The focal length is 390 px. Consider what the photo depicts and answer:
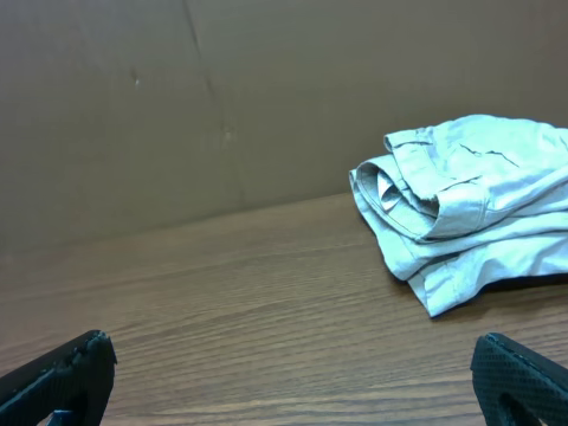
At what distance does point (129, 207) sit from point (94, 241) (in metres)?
0.096

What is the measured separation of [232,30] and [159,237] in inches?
13.35

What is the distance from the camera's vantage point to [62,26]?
1.683ft

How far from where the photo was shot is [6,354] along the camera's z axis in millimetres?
434

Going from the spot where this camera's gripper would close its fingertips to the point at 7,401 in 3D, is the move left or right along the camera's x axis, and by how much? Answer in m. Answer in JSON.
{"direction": "left", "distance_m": 0.046}

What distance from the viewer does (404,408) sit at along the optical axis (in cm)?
27.2

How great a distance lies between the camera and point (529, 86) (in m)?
0.551

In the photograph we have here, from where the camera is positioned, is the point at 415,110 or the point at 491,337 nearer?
the point at 491,337

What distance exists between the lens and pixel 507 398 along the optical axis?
8.1 cm

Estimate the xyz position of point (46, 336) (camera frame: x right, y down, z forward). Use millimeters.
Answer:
(-275, 143, 448)

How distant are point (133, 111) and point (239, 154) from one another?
16.8cm

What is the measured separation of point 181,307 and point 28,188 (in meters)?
0.386

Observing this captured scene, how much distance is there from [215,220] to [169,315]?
23.5 centimetres

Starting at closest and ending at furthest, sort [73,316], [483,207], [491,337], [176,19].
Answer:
1. [491,337]
2. [483,207]
3. [73,316]
4. [176,19]

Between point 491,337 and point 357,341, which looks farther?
point 357,341

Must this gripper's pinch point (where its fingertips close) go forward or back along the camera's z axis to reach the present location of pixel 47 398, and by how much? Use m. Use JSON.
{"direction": "back", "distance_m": 0.023}

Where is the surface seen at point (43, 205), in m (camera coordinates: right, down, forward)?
(-0.405, -0.013, 0.650)

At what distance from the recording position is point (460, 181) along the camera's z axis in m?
0.352

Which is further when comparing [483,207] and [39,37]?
[39,37]

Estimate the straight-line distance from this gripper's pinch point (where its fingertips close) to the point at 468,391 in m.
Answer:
0.241

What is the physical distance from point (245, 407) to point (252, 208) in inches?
15.15

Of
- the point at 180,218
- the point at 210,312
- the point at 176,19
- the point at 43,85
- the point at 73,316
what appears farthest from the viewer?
the point at 180,218

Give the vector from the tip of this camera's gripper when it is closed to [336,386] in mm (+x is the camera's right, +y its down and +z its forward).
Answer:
(40, 103, 208)

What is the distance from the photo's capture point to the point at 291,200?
644 millimetres

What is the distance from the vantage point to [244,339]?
373 mm

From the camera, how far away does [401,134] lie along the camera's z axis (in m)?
0.488

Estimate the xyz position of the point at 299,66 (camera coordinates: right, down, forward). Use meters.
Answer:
(0.023, -0.207, 0.540)
